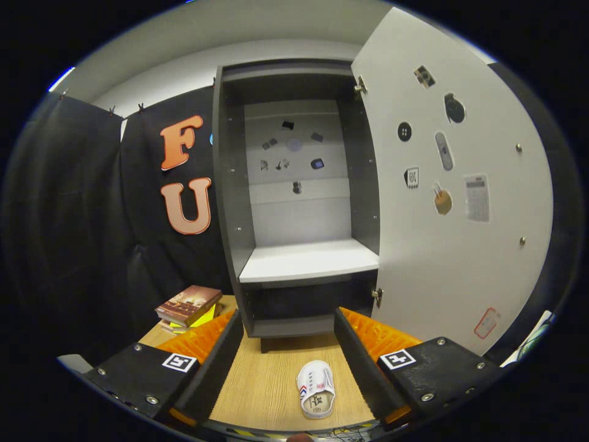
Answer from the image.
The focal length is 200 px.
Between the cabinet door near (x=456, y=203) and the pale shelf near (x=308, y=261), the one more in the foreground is the cabinet door.
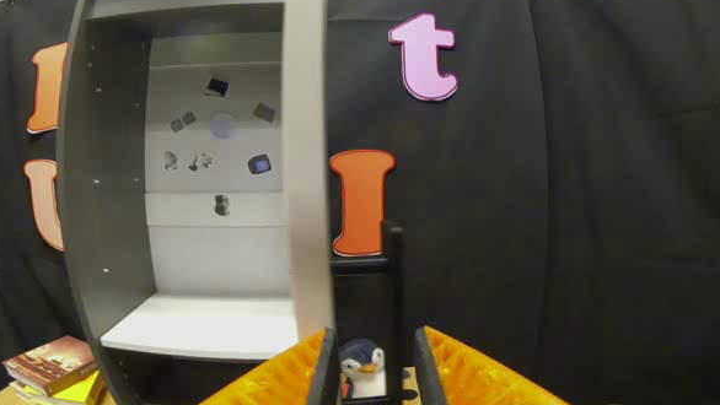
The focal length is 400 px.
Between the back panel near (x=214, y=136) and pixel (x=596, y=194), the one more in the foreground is the back panel near (x=214, y=136).
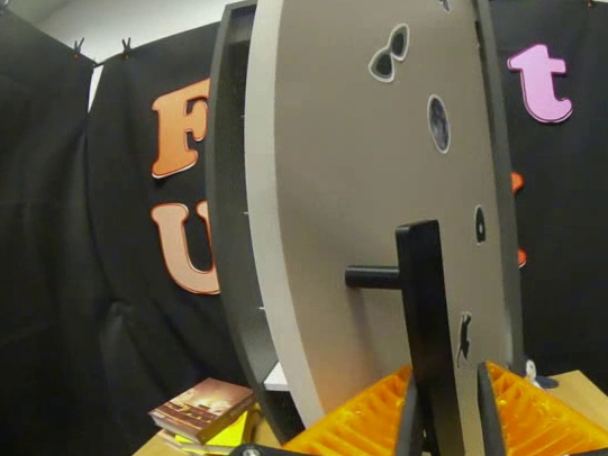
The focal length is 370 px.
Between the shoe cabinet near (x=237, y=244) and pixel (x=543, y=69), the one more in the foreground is the shoe cabinet near (x=237, y=244).
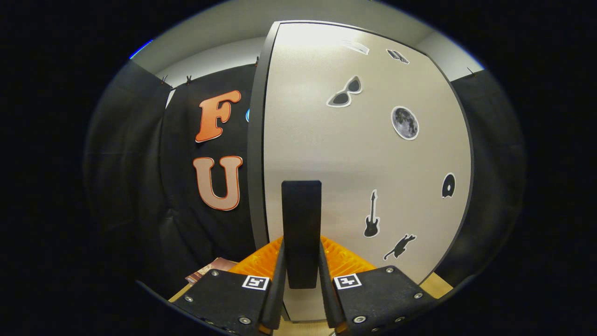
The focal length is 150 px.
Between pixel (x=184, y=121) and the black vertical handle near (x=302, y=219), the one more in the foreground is the black vertical handle near (x=302, y=219).
